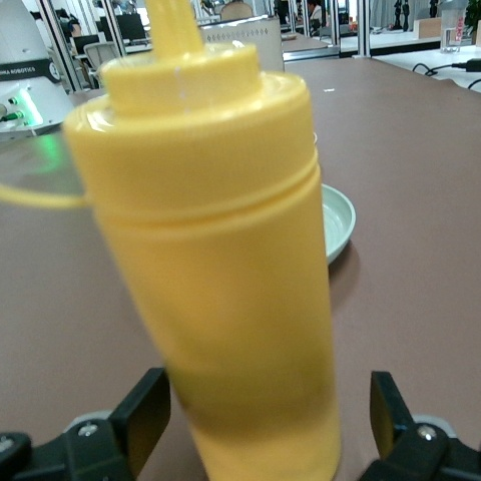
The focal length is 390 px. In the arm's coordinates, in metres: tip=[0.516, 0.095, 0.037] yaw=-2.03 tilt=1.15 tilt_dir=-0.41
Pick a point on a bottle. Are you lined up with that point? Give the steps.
Bottle: at (216, 252)
Spot straight below the gripper: (287, 447)
Error right in the picture: about 0.001 m
Error up in the picture: about -0.034 m, after correcting for the viewing angle (in raw pixels, the point is above the landing spot)
Picture right, in the arm's axes = (cos(yaw), sin(yaw)) = (cos(-2.03), sin(-2.03)) = (-0.443, -0.896)
Picture up, in the arm's axes = (-sin(yaw), cos(yaw)) = (0.896, -0.443)
Move = error right * picture right + error up * picture up = 0.001 * (-0.443, -0.896) + (-0.034) * (0.896, -0.443) = (-0.031, 0.014) m
Goal = tip + move = (0.516, 0.095) + (-0.031, 0.014) = (0.485, 0.109) m
Distance to move = sqrt((-0.031)^2 + 0.014^2) = 0.034 m
Lined up (within 0.02 m)? 0.034 >= 0.02, so no
